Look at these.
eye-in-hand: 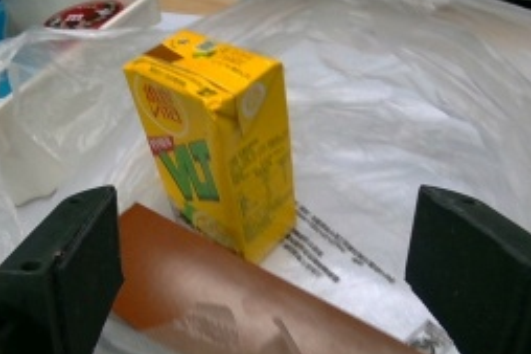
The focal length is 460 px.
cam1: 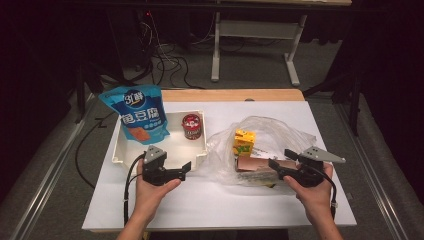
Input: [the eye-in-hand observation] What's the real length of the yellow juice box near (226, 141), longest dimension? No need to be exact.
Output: 118 mm
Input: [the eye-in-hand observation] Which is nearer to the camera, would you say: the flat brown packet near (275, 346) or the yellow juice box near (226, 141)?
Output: the flat brown packet
